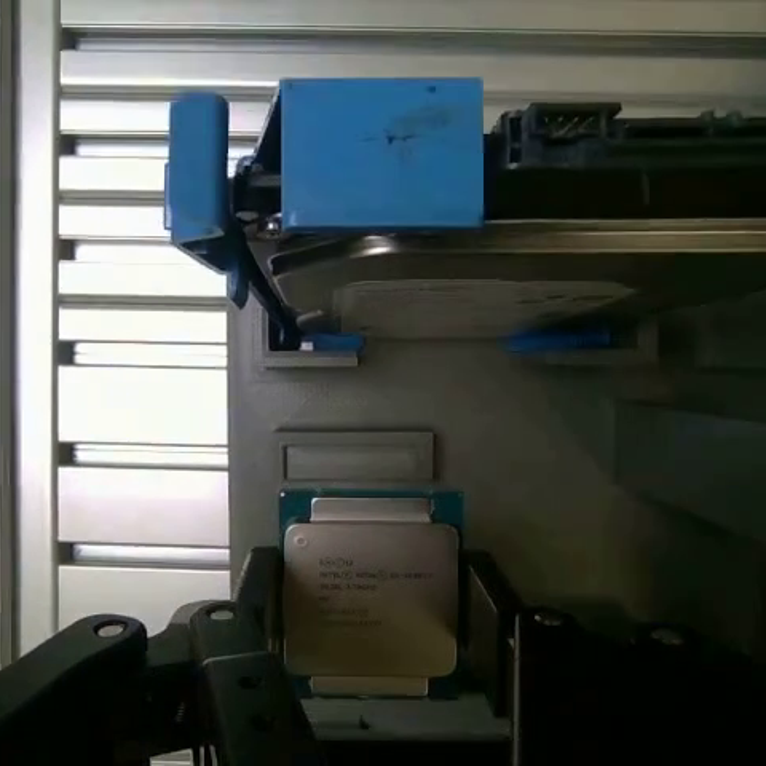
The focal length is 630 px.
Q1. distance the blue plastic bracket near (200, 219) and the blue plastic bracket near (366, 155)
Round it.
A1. 2 centimeters.

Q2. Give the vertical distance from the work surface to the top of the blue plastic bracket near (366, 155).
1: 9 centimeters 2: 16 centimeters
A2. 2: 16 centimeters

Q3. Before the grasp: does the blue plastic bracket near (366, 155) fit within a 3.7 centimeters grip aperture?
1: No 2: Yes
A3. 2: Yes

